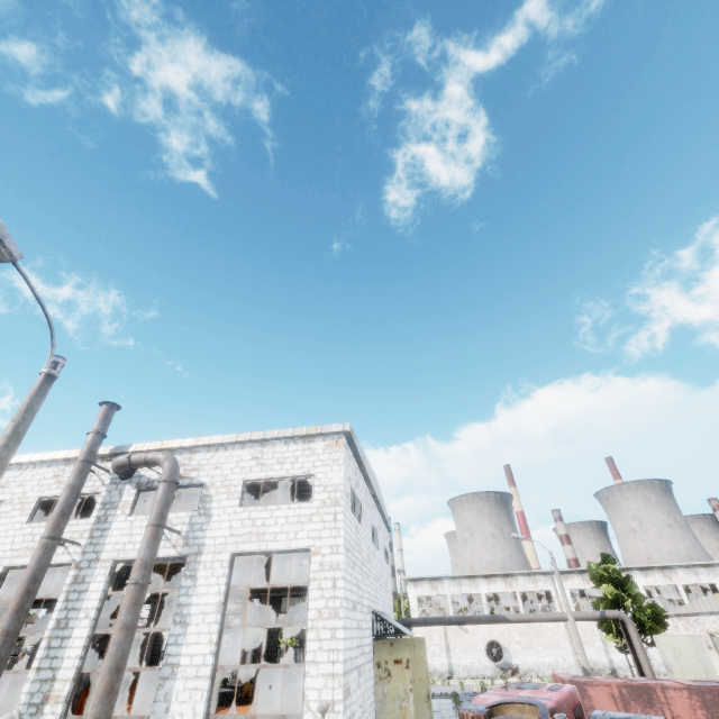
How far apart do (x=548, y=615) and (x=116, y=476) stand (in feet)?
99.8

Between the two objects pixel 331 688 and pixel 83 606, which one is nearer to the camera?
pixel 331 688

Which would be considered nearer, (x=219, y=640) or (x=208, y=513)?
(x=219, y=640)

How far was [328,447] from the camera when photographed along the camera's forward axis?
14281 mm

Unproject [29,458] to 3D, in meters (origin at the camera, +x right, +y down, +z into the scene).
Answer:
(-14.65, 4.42, 15.98)

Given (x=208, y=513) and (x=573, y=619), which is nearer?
(x=208, y=513)

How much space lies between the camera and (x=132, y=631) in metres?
10.7

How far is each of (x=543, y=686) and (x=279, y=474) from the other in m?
10.4

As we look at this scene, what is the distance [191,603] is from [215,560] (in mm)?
1352

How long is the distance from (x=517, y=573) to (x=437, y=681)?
15.0 m

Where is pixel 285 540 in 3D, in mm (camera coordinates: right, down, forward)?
(-2552, 6293, 12469)

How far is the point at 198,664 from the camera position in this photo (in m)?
10.8

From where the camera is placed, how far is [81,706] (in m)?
21.7

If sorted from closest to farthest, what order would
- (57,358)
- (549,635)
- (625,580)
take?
1. (57,358)
2. (625,580)
3. (549,635)

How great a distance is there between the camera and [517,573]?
1756 inches

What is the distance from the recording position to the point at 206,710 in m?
10.2

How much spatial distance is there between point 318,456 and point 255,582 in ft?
64.9

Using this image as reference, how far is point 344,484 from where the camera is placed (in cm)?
1349

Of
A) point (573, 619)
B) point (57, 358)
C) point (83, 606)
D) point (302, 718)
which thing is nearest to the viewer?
point (57, 358)

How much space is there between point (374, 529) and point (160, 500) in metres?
12.6

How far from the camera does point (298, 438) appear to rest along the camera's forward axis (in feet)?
48.3

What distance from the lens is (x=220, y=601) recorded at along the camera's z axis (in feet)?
38.3

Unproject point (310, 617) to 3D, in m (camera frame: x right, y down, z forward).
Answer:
(-1.50, 7.92, 11.04)
